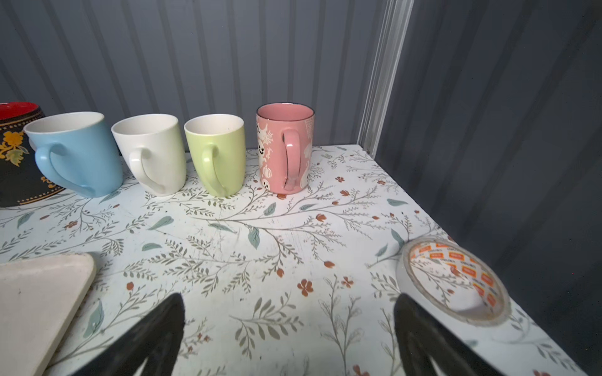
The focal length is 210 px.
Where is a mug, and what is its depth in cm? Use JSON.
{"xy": [147, 136], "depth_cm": 26.5}
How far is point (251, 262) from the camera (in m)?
0.239
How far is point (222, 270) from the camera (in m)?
0.229
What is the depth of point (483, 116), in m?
0.285
